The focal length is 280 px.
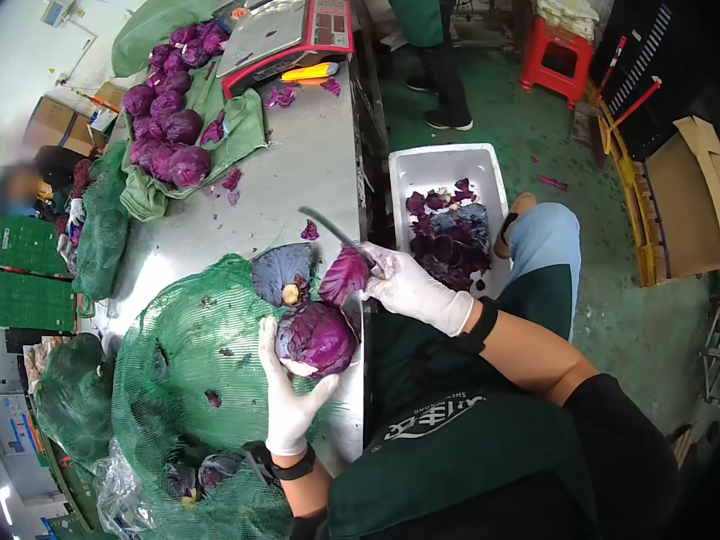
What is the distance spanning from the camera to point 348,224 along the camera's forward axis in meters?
0.429

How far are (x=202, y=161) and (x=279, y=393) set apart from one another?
1.611ft

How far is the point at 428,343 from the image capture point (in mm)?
487

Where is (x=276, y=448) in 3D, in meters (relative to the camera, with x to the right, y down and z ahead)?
(-0.101, 0.229, 0.289)

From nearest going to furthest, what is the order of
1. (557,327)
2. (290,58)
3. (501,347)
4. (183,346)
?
1. (501,347)
2. (557,327)
3. (290,58)
4. (183,346)

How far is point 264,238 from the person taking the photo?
0.472 m

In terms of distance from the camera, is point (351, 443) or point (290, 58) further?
point (290, 58)

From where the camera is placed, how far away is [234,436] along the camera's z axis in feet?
1.354

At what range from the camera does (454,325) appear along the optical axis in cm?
29.3

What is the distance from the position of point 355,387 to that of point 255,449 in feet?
0.589

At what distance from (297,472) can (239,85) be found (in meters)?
0.761

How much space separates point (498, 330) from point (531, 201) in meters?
0.677

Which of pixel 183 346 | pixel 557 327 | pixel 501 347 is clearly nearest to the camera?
pixel 501 347

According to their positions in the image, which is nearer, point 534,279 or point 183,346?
point 534,279

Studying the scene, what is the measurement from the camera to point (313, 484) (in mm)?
296

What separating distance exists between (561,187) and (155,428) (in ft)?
5.774

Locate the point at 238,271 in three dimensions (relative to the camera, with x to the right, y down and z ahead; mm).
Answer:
(-208, 3, 445)

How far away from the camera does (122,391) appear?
42.3 cm

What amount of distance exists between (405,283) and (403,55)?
1666 mm

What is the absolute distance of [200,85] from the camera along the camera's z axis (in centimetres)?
60.2

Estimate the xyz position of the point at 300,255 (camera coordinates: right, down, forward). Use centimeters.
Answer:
(-9.3, -2.3, 43.0)

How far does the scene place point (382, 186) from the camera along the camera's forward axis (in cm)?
106.6
